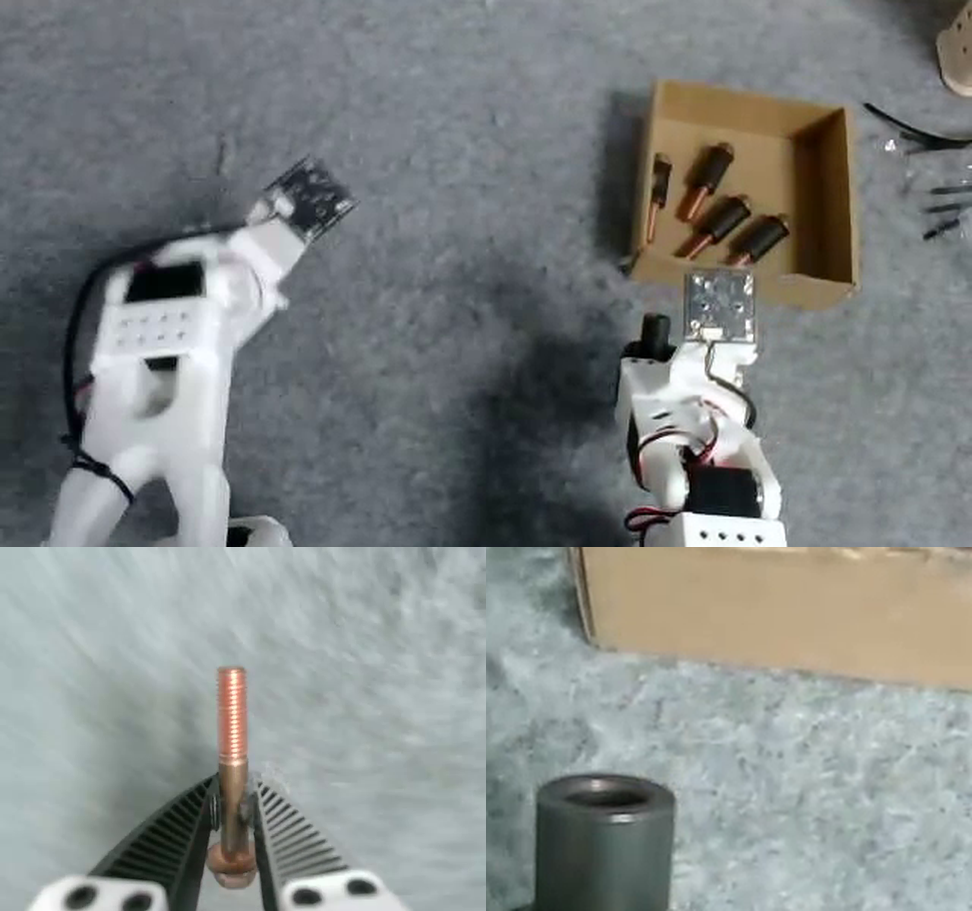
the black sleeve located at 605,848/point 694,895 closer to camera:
The black sleeve located at 605,848.
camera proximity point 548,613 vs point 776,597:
Point 776,597.
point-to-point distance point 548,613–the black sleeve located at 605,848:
88 millimetres.
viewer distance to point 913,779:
169 millimetres.
